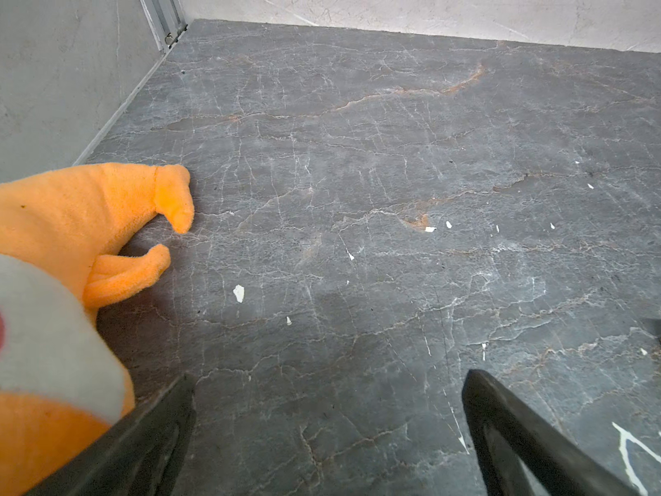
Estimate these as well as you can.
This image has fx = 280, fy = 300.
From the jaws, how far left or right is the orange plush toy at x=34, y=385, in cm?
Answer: I'd say 8.8 centimeters left.
